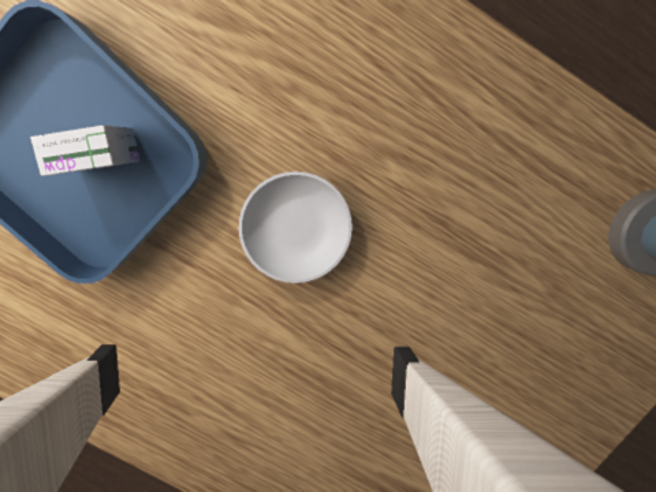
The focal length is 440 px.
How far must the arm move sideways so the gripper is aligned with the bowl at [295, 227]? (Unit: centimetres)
2.4 cm to the right
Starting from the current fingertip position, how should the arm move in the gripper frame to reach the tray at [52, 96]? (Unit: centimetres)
22.3 cm to the left, 13.4 cm up, 31.4 cm forward
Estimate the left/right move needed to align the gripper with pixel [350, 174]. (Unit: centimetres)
8.0 cm to the right
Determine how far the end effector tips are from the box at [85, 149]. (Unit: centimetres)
30.1 cm
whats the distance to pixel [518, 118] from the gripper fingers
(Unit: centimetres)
41.5 cm
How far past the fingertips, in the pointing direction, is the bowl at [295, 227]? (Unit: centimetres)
31.5 cm
